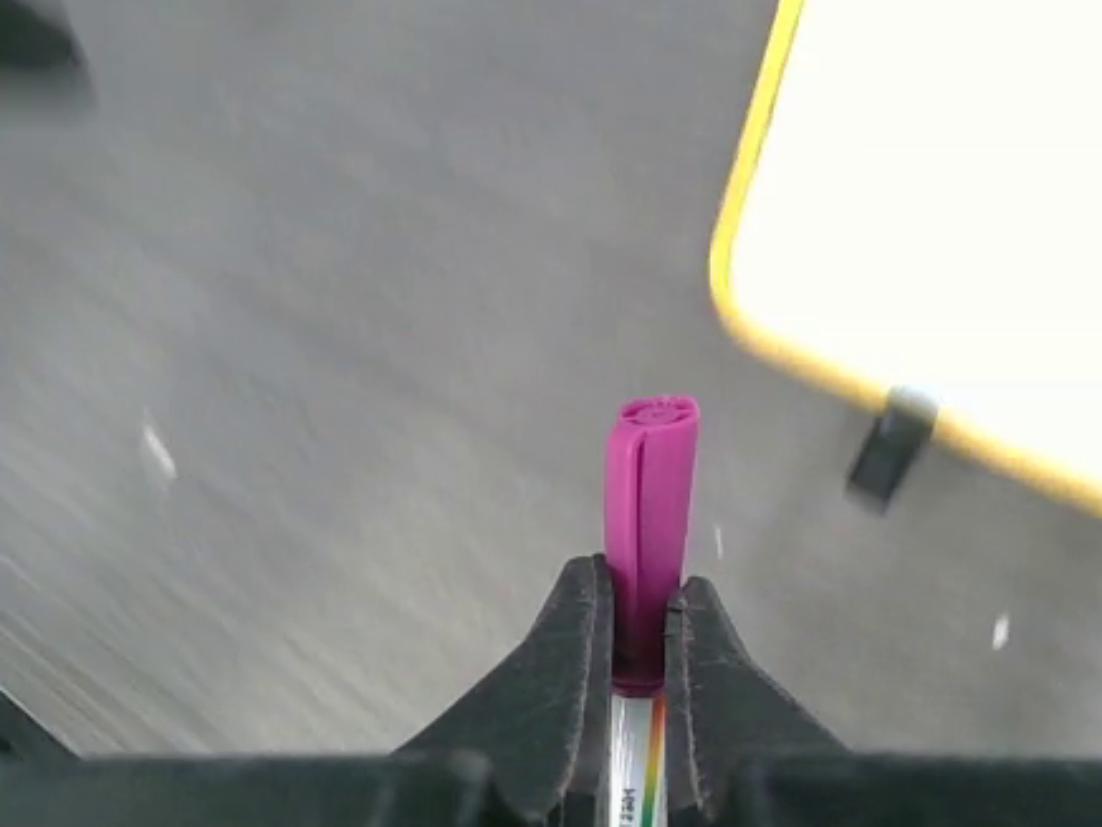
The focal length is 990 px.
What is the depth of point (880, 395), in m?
0.259
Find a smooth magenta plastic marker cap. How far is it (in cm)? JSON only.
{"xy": [653, 438], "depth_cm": 13.0}
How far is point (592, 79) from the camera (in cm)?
32.5
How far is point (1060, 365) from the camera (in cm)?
23.3
